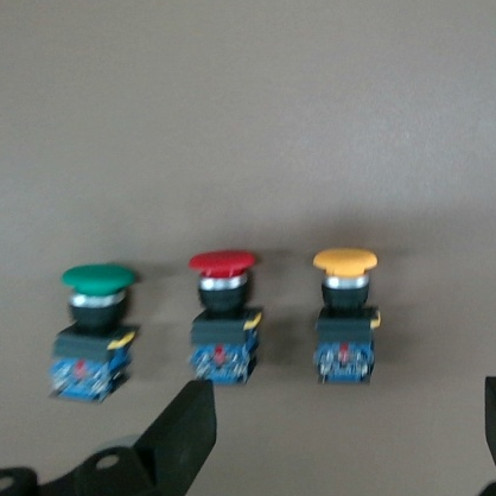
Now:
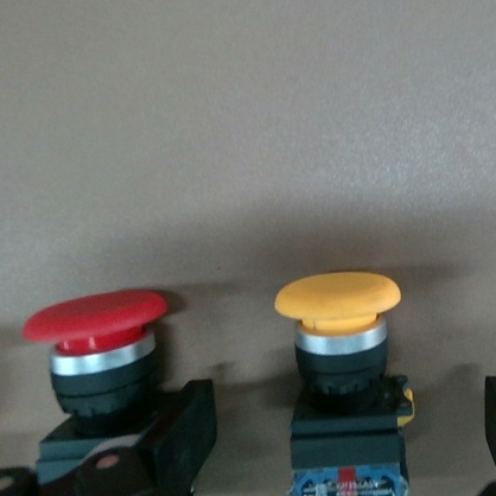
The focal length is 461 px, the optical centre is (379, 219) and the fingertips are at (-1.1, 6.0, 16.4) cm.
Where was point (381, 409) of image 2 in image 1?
[363, 318]
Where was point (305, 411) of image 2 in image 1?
[324, 314]
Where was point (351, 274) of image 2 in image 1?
[353, 249]
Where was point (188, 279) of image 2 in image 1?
[264, 246]
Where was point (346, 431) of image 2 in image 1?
[344, 326]
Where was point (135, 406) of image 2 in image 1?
[235, 310]
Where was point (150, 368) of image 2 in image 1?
[245, 291]
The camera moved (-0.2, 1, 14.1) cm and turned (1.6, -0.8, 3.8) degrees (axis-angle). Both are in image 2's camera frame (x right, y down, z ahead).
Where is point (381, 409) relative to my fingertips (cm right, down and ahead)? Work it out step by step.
In image 1: (363, 318)
Lens distortion: small
Corrected for the turn = (363, 318) rotated by (-1.6, 0.8, -3.8) degrees = (376, 332)
Shift in y = 332 - 409 = -77 px
Pixels from centre = 332 - 219 = 113 px
Depth = (focal length * move down - pixels from centre * move ahead) / shift = (461 * 1 - 113 * 14.1) / (-77) = (461 - 1593.3) / (-77) = -1132.3 / (-77) = 14.7 cm
Right of the camera = (x - centre x) * depth / focal length = (381 - 379) * 14.7 / 461 = 0.1 cm
Down from the camera = (y - centre y) * depth / focal length = (409 - 219) * 14.7 / 461 = 6.1 cm
From the fingertips = (right, down, depth) - fingertips = (0.1, 6.1, 14.7) - (-1.1, 6.0, 16.4) = (1.2, 0.1, -1.7) cm
Between the fingers? yes
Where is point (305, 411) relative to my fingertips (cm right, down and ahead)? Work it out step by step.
In image 1: (324, 314)
Lens distortion: small
Corrected for the turn = (324, 314) rotated by (-1.6, 0.8, -3.8) degrees = (337, 331)
Shift in y = 331 - 411 = -80 px
Pixels from centre = 331 - 219 = 112 px
Depth = (focal length * move down - pixels from centre * move ahead) / shift = (461 * 1 - 112 * 14.1) / (-80) = (461 - 1579.2) / (-80) = -1118.2 / (-80) = 14.0 cm
Right of the camera = (x - centre x) * depth / focal length = (305 - 379) * 14.0 / 461 = -2.2 cm
Down from the camera = (y - centre y) * depth / focal length = (411 - 219) * 14.0 / 461 = 5.8 cm
From the fingertips = (right, down, depth) - fingertips = (-2.2, 5.8, 14.0) - (-1.1, 6.0, 16.4) = (-1.1, -0.2, -2.4) cm
Between the fingers? yes
